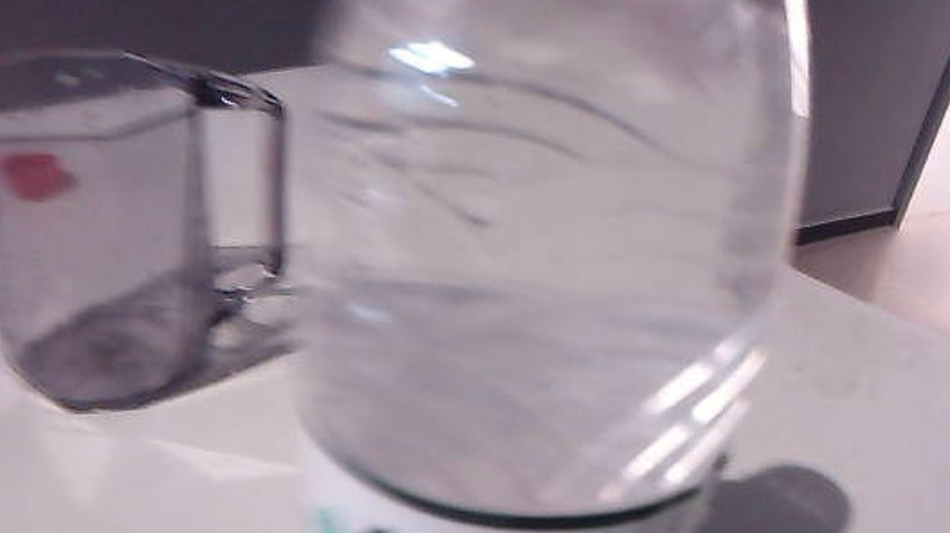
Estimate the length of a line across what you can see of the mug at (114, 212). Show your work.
Physical size ≈ 12.2 cm
Endpoints: (114, 53), (114, 407)
Size in the image = 407 - 53 = 354 px
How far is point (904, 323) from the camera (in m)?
0.396
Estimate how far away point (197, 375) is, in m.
0.307
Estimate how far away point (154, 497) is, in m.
0.261
